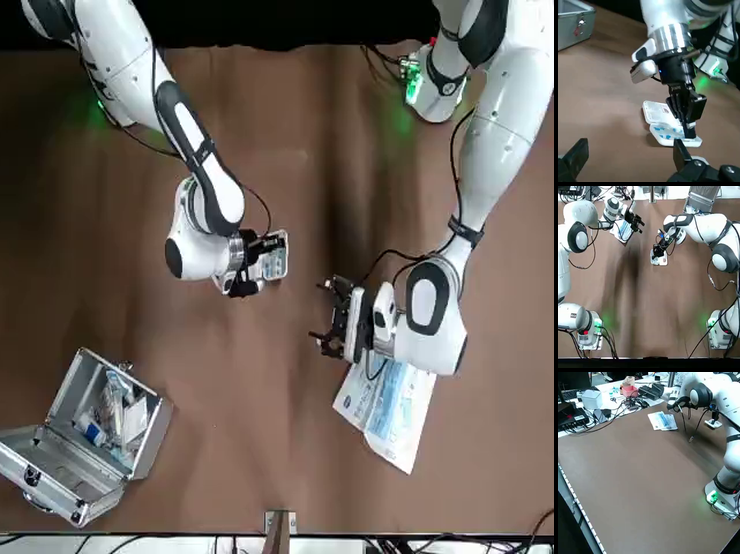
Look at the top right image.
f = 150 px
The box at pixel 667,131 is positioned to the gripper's right.
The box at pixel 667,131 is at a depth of 36 centimeters.
